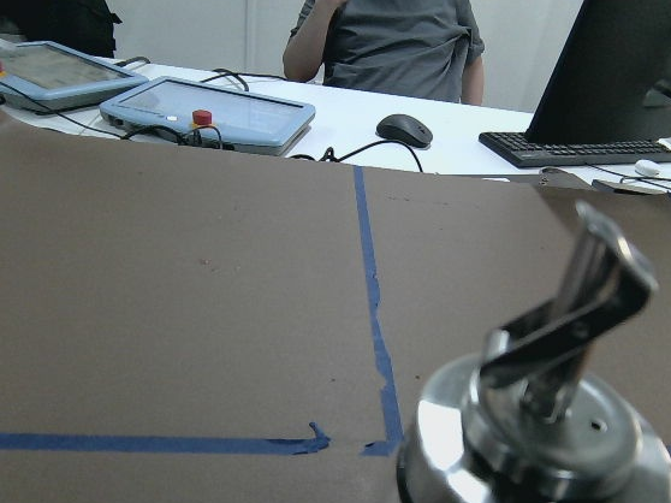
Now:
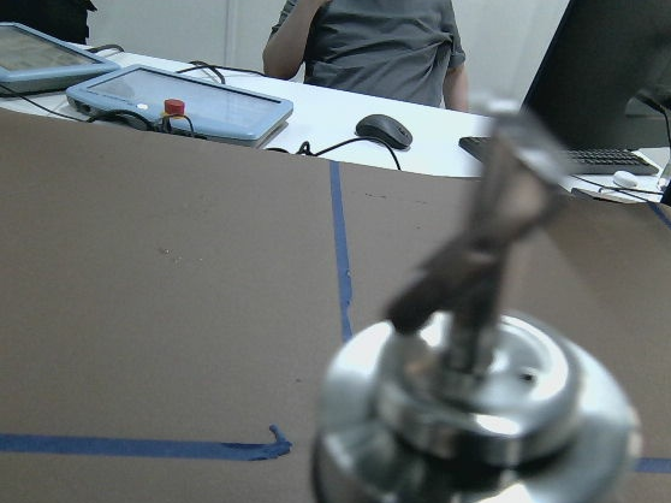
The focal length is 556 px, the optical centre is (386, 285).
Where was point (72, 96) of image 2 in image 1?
[106, 112]
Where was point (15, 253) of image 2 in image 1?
[70, 269]
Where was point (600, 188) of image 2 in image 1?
[622, 178]
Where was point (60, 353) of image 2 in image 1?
[118, 360]
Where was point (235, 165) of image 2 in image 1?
[264, 175]
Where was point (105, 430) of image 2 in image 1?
[162, 429]
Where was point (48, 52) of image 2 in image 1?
[79, 68]
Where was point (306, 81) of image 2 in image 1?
[326, 82]
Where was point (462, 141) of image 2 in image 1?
[482, 136]
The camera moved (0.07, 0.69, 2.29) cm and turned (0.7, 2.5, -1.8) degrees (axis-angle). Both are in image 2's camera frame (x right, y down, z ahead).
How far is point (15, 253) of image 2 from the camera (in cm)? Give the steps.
Same point in image 1: (70, 269)
Lens distortion: small
With the camera's turn undone = (70, 269) rotated by (-0.7, -2.5, 1.8) degrees = (38, 265)
Disparity in x = 38 − 15 = 23 px
Pixels from centre = 38 − 386 = -348 px
Depth = (focal length × move right − pixels from centre × move ahead) ÷ disparity = (556 × 0.07 − (-348) × 2.29) ÷ 23 = (38.92 − (-796.92)) ÷ 23 = 835.84 ÷ 23 = 36.3 cm
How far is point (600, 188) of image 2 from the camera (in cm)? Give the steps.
Same point in image 1: (622, 178)
Lens distortion: small
With the camera's turn undone = (622, 178) rotated by (-0.7, -2.5, 1.8) degrees = (596, 194)
Disparity in y = 194 − 188 = 6 px, too small to triangulate
Estimated depth ≈ 104.2 cm
